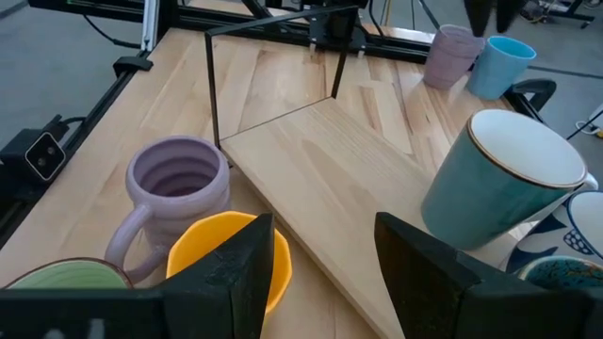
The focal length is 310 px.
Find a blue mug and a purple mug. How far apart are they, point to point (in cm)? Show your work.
Blue mug: at (505, 57), depth: about 57.9 cm
Purple mug: at (457, 47), depth: about 57.3 cm
Difference in the image plane: about 9.7 cm
Depth difference = 57.9 - 57.3 = 0.6 cm
Distance = sqrt(difference in the image plane^2 + depth difference^2) = sqrt(9.7^2 + 0.6^2) = 9.7 cm
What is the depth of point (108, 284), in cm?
19.9
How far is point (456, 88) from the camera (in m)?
0.652
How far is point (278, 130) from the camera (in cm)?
40.7
